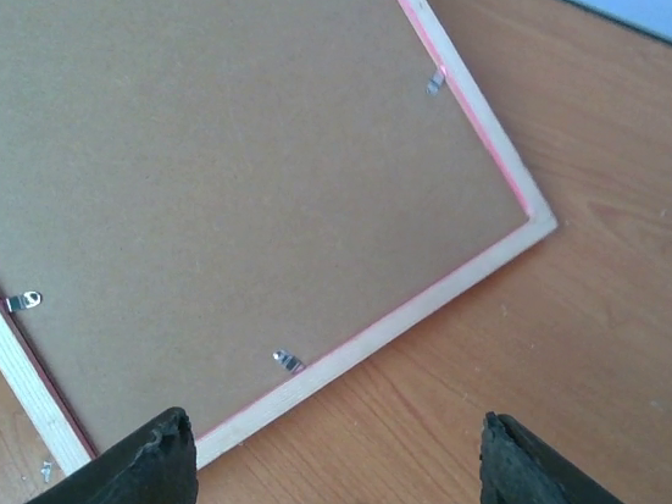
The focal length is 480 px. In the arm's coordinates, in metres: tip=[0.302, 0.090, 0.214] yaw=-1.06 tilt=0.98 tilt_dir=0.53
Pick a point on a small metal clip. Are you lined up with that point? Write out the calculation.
Small metal clip: pixel (25, 300)
Spot straight below the gripper: (358, 493)
Gap right in the image ≈ -0.178 m
Gap up in the image ≈ 0.092 m
Image right, in the arm's axes = (cos(yaw), sin(yaw)) = (cos(-1.06), sin(-1.06)) = (0.489, -0.872)
Image up, in the arm's axes = (-sin(yaw), cos(yaw)) = (0.872, 0.489)
Move = gap right × image right + gap up × image up = -0.178 × (0.489, -0.872) + 0.092 × (0.872, 0.489) = (-0.007, 0.200) m
New position = tip + move = (0.302, 0.090) + (-0.007, 0.200) = (0.295, 0.290) m
Distance to move = √((-0.007)² + 0.200²) = 0.200 m
Lined up (within 0.02 m)? 0.200 ≥ 0.02, so no
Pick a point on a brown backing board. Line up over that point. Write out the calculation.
Brown backing board: pixel (220, 169)
Spot straight below the gripper: (358, 493)
Gap right in the image ≈ -0.079 m
Gap up in the image ≈ 0.178 m
Image right, in the arm's axes = (cos(yaw), sin(yaw)) = (cos(-1.06), sin(-1.06)) = (0.489, -0.872)
Image up, in the arm's axes = (-sin(yaw), cos(yaw)) = (0.872, 0.489)
Move = gap right × image right + gap up × image up = -0.079 × (0.489, -0.872) + 0.178 × (0.872, 0.489) = (0.117, 0.156) m
New position = tip + move = (0.302, 0.090) + (0.117, 0.156) = (0.419, 0.246) m
Distance to move = √(0.117² + 0.156²) = 0.195 m
Already lined up (within 0.02 m)? 0.195 ≥ 0.02, so no
